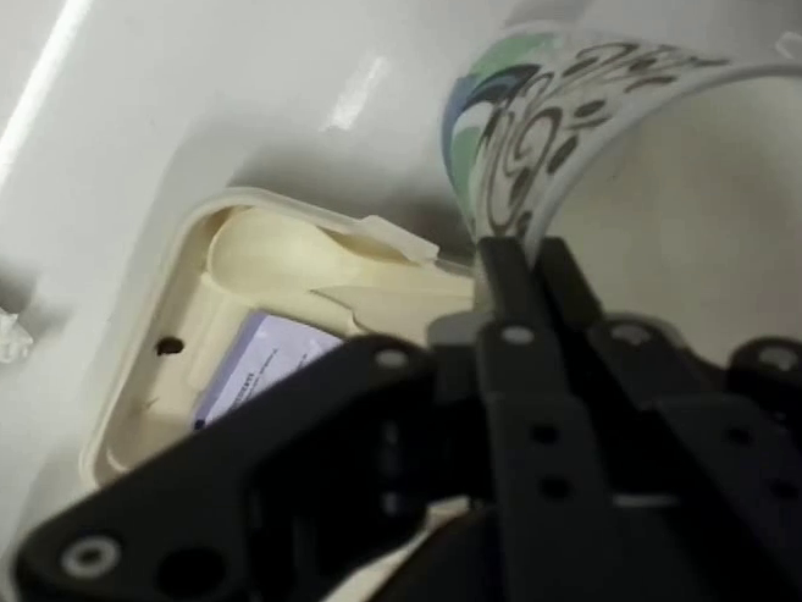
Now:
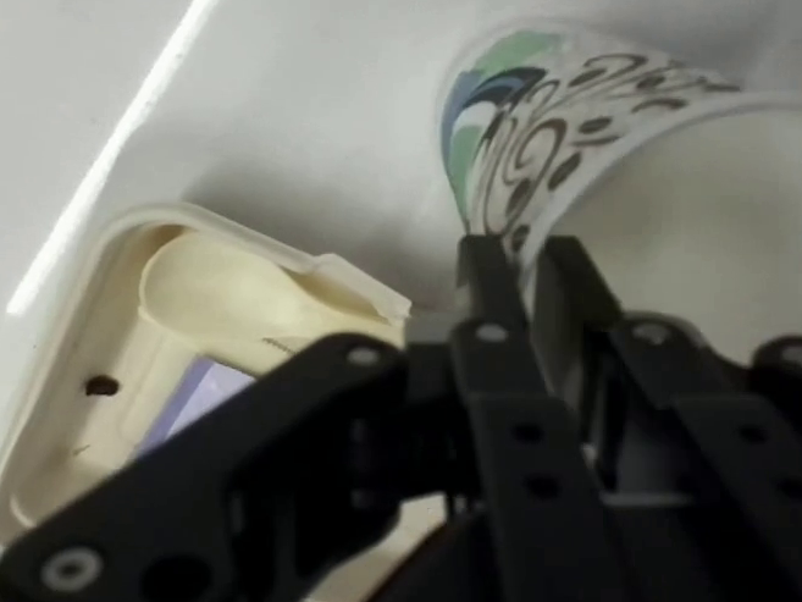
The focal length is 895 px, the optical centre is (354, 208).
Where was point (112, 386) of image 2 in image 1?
[178, 345]
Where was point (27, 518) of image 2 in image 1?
[119, 465]
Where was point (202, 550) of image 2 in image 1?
on the gripper
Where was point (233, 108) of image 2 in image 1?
[272, 99]
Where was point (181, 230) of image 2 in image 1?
[239, 208]
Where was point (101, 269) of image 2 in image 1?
[178, 249]
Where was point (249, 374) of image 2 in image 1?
[296, 320]
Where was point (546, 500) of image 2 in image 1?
on the gripper
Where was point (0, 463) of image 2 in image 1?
[101, 421]
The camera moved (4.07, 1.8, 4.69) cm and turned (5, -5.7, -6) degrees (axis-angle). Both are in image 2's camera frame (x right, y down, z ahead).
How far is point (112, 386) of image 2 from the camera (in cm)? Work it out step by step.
Same point in image 1: (178, 345)
Lens distortion: small
Corrected for the turn = (178, 345) rotated by (-5, 5.7, 6) degrees = (249, 409)
Parallax in x = 249 - 112 = 137 px
Pixels from centre = 249 - 354 = -105 px
Depth = (focal length * move right - pixels from centre * move ahead) / parallax = (895 * 4.07 - (-105) * 4.69) / 137 = (3642.65 - (-492.45)) / 137 = 4135.1 / 137 = 30.2 cm
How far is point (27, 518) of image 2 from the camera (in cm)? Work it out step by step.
Same point in image 1: (119, 465)
Lens distortion: small
Corrected for the turn = (119, 465) rotated by (-5, 5.7, 6) degrees = (177, 523)
Parallax in x = 177 - 27 = 150 px
Pixels from centre = 177 - 354 = -177 px
Depth = (focal length * move right - pixels from centre * move ahead) / parallax = (895 * 4.07 - (-177) * 4.69) / 150 = (3642.65 - (-830.13)) / 150 = 4472.78 / 150 = 29.8 cm
